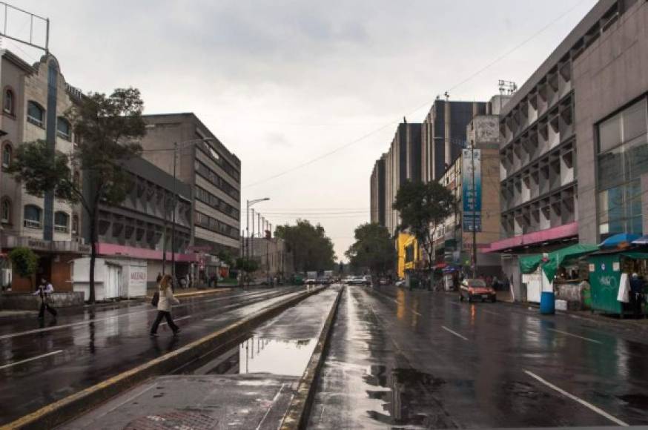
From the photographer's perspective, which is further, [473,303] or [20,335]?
[473,303]

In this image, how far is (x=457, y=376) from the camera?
33.1ft

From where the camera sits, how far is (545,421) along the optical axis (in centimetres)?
698

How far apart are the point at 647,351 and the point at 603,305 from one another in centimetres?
1107

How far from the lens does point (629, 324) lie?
68.9ft

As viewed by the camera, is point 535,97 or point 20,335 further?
point 535,97

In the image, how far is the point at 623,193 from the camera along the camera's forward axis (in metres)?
30.9

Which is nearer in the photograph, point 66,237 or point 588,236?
point 588,236

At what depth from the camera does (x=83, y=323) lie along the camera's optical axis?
70.1ft

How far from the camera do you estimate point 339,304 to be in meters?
33.4

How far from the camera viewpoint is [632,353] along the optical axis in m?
13.5

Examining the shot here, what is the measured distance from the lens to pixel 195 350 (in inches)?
483

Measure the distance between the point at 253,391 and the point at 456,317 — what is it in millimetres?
17976

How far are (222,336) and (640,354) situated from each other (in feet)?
32.2

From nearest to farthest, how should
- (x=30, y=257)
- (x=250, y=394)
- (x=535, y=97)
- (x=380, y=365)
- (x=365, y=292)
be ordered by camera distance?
(x=250, y=394)
(x=380, y=365)
(x=30, y=257)
(x=535, y=97)
(x=365, y=292)

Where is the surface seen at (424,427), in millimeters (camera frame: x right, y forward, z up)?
(1148, 6727, -2427)

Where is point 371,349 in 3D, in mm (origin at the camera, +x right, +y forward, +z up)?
(1119, 13773, -3149)

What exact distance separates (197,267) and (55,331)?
204 ft

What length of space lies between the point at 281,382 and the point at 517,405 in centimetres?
328

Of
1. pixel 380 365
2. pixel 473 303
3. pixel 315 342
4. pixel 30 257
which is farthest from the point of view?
pixel 473 303

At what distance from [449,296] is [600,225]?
19476 mm

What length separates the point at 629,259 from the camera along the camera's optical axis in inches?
902

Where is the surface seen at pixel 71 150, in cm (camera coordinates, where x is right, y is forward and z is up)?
(-1918, 4472, 487)
